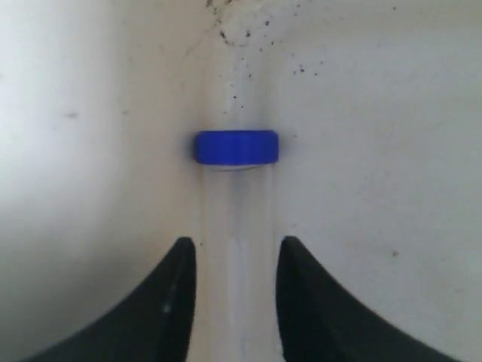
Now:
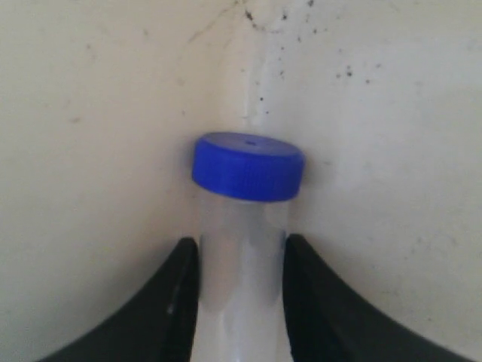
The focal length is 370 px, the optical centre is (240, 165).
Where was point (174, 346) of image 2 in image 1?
on the gripper
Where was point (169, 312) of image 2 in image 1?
on the gripper
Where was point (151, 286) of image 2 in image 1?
on the gripper
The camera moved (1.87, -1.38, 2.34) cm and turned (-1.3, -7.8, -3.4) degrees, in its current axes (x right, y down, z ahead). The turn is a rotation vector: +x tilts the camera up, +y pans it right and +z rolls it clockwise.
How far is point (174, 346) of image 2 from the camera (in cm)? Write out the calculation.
In image 1: it moves with the camera, so can't triangulate
Estimated depth ≈ 6.2 cm
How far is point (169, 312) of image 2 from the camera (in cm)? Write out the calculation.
In image 1: it moves with the camera, so can't triangulate
Estimated depth ≈ 7.6 cm
